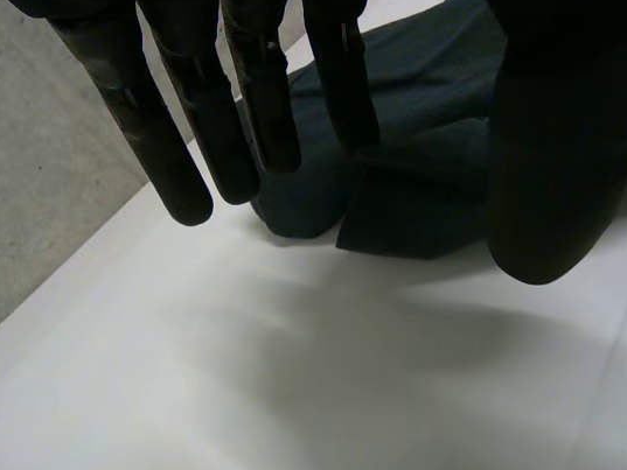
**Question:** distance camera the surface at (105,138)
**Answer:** 0.549 m

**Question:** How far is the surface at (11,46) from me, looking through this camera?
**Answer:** 0.487 m

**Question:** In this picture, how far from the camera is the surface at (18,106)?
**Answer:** 0.493 m

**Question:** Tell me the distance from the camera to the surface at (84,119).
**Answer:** 0.533 m

